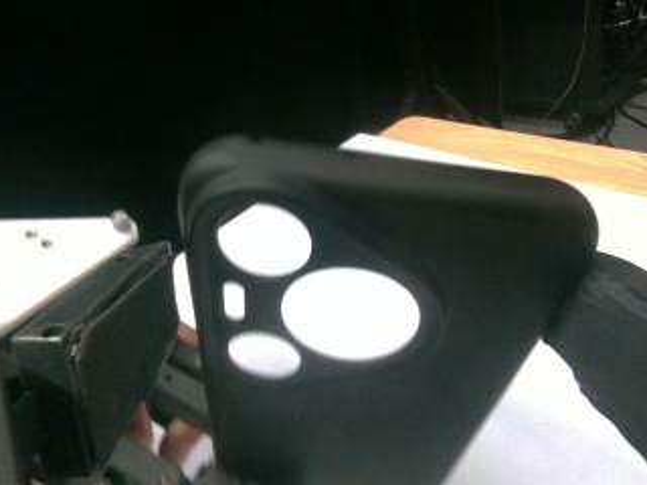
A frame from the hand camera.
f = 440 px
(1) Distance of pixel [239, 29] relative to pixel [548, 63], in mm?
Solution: 969
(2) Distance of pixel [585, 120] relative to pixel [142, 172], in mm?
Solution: 1441
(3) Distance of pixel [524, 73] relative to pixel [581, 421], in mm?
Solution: 1462
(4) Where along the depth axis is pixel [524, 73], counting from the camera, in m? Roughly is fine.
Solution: 1.45
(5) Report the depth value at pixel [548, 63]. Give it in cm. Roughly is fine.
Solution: 139
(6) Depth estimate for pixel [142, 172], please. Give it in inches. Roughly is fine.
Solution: 39
